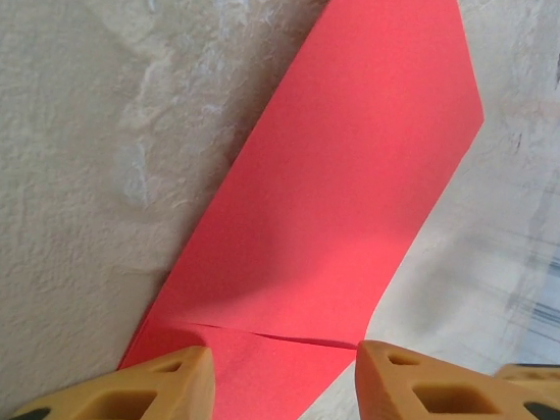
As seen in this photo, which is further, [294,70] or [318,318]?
[318,318]

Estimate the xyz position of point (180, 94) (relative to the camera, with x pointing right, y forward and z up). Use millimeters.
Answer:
(-18, 71, 21)

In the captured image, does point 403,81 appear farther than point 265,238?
Yes

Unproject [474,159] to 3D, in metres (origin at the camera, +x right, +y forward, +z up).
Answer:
(0.096, 0.196, 0.025)

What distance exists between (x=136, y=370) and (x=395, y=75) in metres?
0.103

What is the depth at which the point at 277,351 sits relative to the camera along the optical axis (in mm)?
112

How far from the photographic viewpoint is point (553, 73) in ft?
0.864

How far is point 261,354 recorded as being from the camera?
107 millimetres

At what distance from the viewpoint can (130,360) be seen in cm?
7.8

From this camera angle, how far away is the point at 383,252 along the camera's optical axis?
0.477 ft

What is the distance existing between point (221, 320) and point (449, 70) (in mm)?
118

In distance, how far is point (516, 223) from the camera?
1.016 ft

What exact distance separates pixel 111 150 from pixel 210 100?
0.070 feet

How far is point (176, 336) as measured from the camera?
8.4cm

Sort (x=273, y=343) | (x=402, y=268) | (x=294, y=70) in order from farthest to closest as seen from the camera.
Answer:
1. (x=402, y=268)
2. (x=273, y=343)
3. (x=294, y=70)

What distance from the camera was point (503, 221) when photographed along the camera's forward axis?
27.5cm

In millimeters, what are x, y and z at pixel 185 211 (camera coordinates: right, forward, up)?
(-19, 79, 0)

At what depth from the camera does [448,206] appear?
0.612 feet

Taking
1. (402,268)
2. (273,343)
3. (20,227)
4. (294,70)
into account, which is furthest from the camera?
(402,268)

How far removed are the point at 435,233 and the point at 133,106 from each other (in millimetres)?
155

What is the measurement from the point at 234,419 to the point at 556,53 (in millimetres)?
286

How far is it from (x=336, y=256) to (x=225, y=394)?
50 millimetres

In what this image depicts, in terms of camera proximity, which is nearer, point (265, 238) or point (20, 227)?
point (20, 227)
